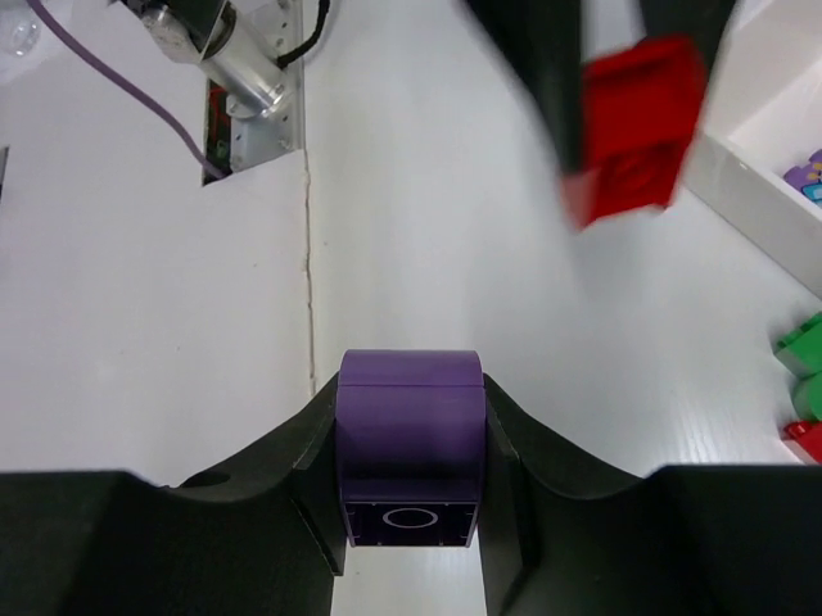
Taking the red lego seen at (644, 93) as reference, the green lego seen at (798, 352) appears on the right side in the photo.
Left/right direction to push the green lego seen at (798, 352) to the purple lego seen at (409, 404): left.
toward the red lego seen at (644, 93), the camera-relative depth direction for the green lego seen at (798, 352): closer
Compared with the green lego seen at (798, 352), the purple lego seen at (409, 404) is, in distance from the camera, closer.
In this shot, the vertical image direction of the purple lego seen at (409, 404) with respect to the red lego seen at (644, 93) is down.
